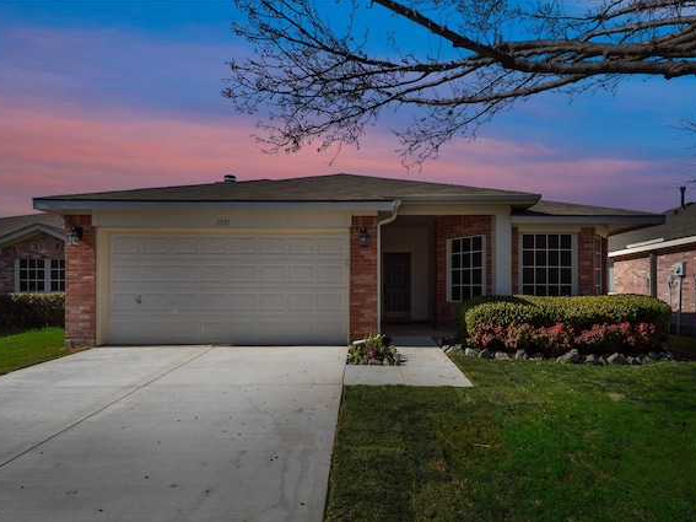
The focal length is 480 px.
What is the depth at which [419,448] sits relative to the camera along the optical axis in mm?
4383

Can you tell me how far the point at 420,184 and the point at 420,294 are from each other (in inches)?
141

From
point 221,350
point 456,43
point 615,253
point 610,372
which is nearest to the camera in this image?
point 456,43

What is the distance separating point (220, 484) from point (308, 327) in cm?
651

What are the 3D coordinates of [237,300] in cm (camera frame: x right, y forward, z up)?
(-238, 1022, -84)

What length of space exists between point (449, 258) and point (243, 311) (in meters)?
5.59

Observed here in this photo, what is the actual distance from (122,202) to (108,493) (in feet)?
24.2

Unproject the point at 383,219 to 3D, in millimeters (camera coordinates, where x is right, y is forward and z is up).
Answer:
(787, 10621, 929)

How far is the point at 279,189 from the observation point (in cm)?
1161

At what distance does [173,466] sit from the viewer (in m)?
4.06

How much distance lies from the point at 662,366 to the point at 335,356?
225 inches

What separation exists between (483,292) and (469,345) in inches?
88.8

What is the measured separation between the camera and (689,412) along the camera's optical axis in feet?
18.6

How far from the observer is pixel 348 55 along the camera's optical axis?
17.7ft

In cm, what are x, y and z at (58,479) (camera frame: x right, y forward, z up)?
(-235, 383, -177)

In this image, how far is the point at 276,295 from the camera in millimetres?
10219

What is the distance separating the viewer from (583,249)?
11.7 metres

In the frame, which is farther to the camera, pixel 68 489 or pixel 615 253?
pixel 615 253

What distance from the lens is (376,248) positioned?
33.0 ft

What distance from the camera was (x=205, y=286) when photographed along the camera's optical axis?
33.5 feet

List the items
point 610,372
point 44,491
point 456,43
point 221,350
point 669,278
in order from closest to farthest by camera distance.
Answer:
point 44,491 → point 456,43 → point 610,372 → point 221,350 → point 669,278

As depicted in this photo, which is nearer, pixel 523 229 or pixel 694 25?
pixel 694 25

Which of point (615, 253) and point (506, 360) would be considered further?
point (615, 253)
